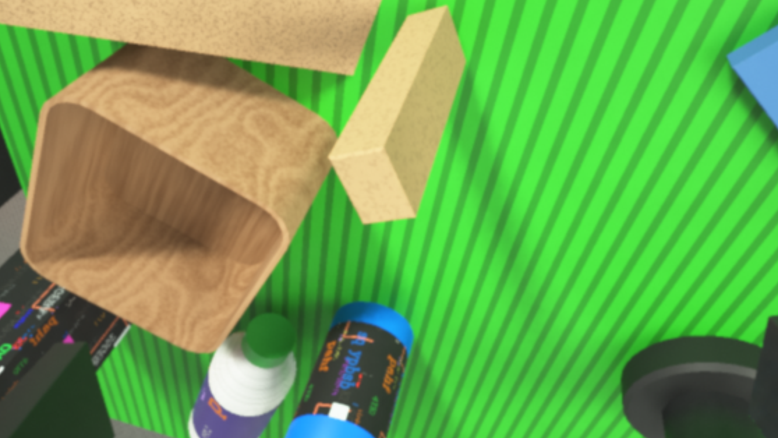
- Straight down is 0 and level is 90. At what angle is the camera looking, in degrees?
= 45
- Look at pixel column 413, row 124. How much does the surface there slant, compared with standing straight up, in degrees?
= 0
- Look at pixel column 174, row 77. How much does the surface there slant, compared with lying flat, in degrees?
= 90
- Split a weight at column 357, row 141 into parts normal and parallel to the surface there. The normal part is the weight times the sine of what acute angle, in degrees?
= 0
